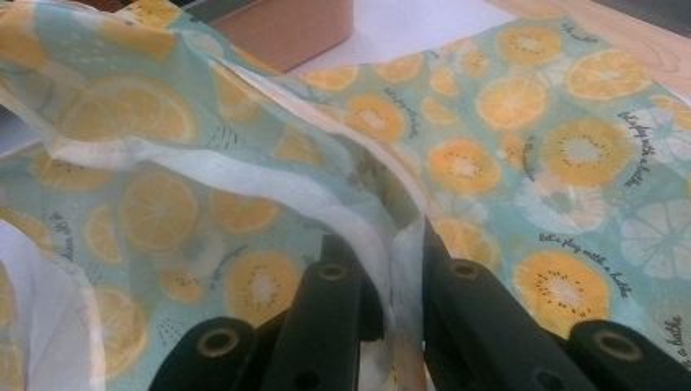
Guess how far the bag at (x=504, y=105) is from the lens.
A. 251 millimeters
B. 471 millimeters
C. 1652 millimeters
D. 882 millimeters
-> A. 251 millimeters
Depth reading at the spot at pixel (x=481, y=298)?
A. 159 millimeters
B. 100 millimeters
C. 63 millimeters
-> C. 63 millimeters
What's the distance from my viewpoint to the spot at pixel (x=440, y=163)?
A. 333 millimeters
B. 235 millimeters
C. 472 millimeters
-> B. 235 millimeters
